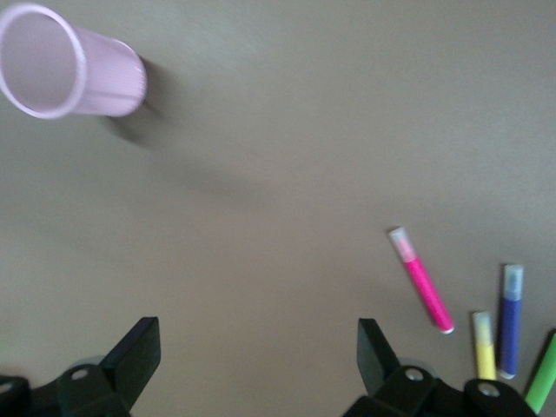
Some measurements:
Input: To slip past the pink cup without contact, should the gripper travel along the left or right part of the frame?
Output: Right
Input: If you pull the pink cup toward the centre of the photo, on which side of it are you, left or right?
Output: Right
